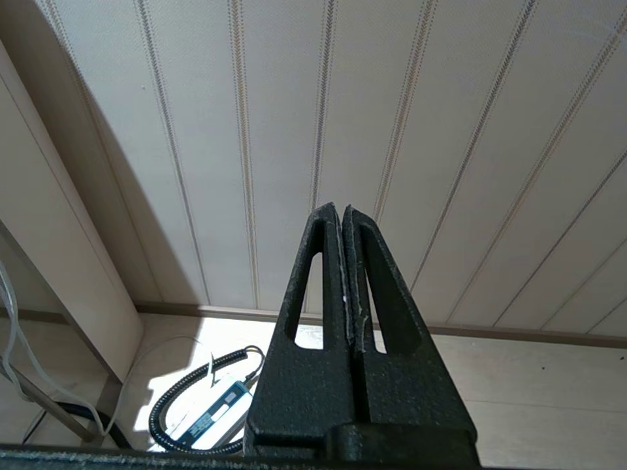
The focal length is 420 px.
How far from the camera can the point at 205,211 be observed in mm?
838

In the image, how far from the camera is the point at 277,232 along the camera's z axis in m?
0.873

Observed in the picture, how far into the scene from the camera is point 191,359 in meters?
1.064

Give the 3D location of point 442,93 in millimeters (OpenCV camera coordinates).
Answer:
(186, -205, 615)

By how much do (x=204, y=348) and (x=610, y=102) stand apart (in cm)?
97.8

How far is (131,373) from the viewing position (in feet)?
3.385

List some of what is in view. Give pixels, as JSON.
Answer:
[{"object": "coiled black cable", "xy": [155, 415]}]

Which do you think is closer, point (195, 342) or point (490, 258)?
point (490, 258)

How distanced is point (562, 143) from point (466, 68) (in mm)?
214

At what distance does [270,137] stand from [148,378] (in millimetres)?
700

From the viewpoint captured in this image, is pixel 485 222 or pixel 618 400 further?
pixel 618 400

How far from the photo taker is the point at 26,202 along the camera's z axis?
60.6 centimetres

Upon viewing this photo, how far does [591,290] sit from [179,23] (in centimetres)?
97.8

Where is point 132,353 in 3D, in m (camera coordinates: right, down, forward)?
(-0.448, 0.295, 1.035)

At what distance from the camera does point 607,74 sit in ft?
1.912

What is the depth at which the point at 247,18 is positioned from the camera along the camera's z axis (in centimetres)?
55.0

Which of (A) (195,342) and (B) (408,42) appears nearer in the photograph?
(B) (408,42)

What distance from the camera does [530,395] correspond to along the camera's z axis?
1.030 meters
